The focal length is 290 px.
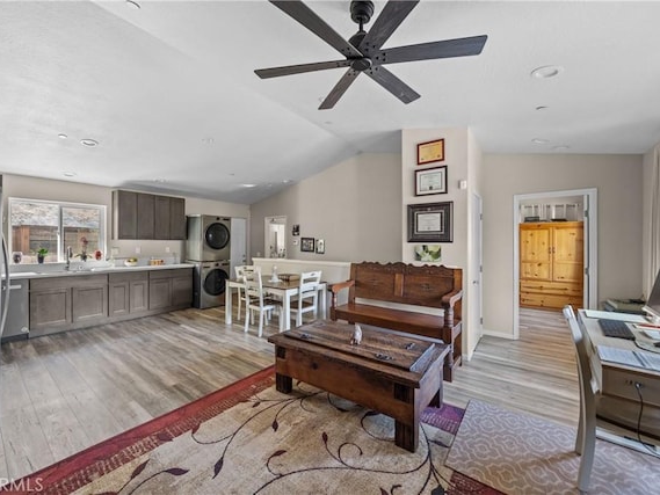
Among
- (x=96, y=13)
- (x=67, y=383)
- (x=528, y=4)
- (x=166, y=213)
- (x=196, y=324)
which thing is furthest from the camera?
(x=166, y=213)

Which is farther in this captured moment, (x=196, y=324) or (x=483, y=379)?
(x=196, y=324)

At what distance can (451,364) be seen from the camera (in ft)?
9.52

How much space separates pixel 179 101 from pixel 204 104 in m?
0.26

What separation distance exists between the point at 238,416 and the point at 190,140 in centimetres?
347

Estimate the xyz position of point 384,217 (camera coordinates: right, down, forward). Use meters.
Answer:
(1.02, -0.57, 5.43)

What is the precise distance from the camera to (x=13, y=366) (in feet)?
10.0

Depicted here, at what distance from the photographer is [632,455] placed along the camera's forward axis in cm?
186

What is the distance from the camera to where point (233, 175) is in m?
5.45

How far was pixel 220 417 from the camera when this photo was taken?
222cm

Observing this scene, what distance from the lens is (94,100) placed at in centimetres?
281

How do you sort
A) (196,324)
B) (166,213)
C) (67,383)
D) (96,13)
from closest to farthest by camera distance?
(96,13), (67,383), (196,324), (166,213)

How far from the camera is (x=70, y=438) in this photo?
6.53 feet

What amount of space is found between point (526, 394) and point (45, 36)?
480 cm

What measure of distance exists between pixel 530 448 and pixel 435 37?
2826 millimetres

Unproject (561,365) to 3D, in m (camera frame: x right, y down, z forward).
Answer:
(2.56, 1.30, 3.20)

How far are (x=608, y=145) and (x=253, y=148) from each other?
4601 millimetres

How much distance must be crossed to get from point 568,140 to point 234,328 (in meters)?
5.07

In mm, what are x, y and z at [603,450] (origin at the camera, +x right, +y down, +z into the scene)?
(1804, 1338, 1918)

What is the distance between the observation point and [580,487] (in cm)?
160

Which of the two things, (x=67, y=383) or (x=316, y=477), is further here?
(x=67, y=383)

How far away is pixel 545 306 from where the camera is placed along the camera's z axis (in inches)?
233
